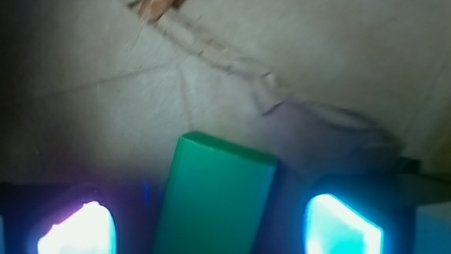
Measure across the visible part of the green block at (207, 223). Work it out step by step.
Physical span ≈ 3.2 cm
Edge pixels: (162, 210), (255, 237)
Span in pixels = √((255 − 162)² + (237 − 210)²) = 97 px
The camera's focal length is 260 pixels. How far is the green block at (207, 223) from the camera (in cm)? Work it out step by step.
Depth = focal length × physical span / span in pixels = 260 × 3.2 / 97 = 8.6 cm
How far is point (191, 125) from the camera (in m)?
0.095
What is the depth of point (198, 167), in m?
0.085
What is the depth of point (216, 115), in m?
0.094
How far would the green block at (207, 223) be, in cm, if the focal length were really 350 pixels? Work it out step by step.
Depth = focal length × physical span / span in pixels = 350 × 3.2 / 97 = 11.5 cm
